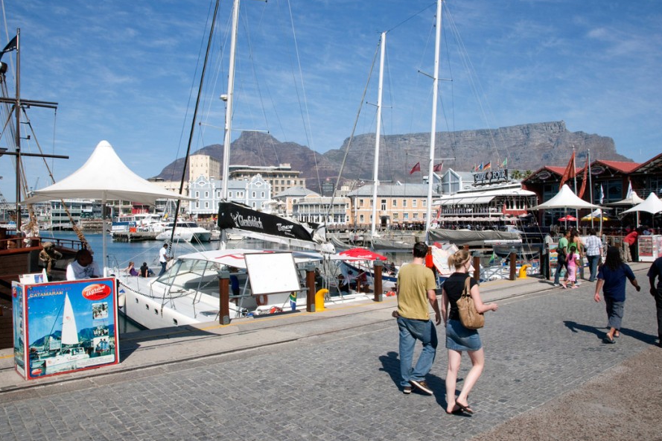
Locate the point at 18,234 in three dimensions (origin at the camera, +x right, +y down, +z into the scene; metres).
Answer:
(-13.99, 0.62, 21.71)

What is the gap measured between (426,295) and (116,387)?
13.3 feet

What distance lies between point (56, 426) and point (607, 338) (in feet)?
27.9

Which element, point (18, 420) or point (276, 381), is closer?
point (18, 420)

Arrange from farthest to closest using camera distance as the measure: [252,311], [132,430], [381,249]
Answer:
[381,249] > [252,311] > [132,430]

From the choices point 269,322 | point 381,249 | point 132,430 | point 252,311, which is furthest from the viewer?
point 381,249

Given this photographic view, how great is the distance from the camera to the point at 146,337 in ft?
28.5

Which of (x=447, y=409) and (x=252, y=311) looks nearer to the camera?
(x=447, y=409)

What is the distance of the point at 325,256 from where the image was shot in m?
15.2

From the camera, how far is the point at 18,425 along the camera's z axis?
4987mm

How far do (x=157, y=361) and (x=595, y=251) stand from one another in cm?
1413

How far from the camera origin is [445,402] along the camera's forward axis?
5.80m

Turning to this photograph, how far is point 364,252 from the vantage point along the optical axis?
1607 centimetres

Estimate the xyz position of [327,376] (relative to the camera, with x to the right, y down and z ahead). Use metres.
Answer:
(-0.05, 2.14, 6.72)

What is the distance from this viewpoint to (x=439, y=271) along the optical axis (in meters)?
15.8

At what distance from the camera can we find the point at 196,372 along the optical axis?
22.6ft

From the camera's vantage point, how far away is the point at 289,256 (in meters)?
12.5

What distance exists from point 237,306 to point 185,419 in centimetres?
740

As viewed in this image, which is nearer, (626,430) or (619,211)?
(626,430)

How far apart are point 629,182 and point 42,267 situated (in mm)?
48493

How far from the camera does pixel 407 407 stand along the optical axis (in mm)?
5651

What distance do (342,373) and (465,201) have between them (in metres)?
61.8

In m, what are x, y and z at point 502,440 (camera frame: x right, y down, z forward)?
(1.66, 2.13, 4.78)
